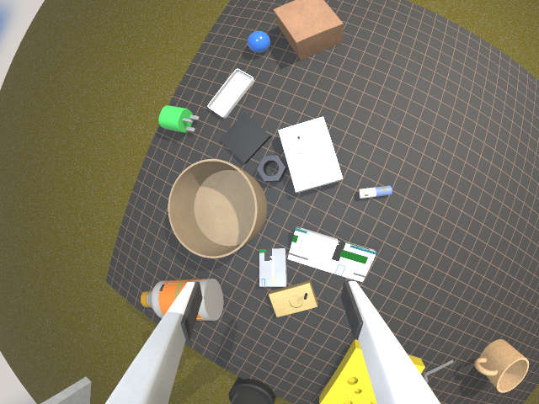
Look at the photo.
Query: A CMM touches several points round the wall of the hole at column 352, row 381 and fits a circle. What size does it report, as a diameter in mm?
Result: 18 mm
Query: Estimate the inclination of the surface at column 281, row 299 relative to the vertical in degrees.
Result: 90 deg
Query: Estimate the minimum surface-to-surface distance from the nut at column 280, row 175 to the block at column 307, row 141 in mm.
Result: 5 mm
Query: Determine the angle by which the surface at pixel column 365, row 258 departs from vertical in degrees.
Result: 66 deg
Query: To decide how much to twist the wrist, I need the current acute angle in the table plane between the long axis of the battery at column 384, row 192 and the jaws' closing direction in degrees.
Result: 6 deg
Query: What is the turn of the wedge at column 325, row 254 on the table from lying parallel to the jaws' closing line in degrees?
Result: 17 deg
